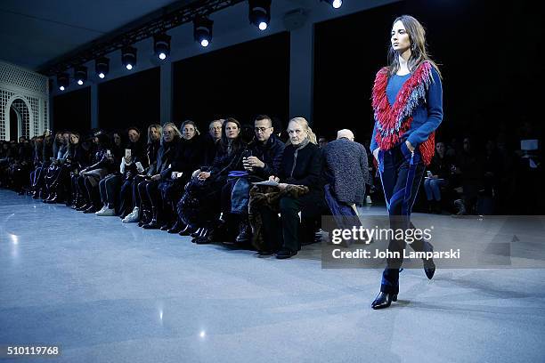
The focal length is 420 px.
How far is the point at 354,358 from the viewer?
4.87ft

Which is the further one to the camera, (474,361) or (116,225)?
(116,225)

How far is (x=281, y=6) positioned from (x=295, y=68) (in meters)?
1.11

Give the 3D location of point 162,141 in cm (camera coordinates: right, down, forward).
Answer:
(-124, -45, 477)

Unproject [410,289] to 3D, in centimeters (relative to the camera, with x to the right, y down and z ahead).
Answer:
(76, 60, 234)

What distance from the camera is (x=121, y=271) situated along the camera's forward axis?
8.79ft

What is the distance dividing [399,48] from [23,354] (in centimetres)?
195

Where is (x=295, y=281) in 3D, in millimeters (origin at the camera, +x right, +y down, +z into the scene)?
(133, 585, 2480)

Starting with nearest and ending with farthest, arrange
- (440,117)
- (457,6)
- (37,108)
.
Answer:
(440,117), (457,6), (37,108)

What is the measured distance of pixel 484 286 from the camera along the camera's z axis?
95.5 inches

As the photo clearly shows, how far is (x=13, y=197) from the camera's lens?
7.46 m

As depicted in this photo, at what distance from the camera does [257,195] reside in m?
3.26

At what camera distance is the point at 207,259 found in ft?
10.1

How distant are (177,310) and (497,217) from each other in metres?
4.64

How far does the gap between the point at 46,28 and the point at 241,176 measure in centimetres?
831

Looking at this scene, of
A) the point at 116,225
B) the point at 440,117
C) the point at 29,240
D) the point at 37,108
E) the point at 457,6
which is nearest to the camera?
the point at 440,117

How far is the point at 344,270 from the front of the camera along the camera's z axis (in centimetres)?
275

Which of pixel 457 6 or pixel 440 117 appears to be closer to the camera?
pixel 440 117

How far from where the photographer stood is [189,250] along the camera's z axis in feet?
11.0

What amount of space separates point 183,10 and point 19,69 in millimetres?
8464

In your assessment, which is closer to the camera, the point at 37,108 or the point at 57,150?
the point at 57,150

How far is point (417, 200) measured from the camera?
20.2 feet

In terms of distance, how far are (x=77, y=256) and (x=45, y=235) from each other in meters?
1.07
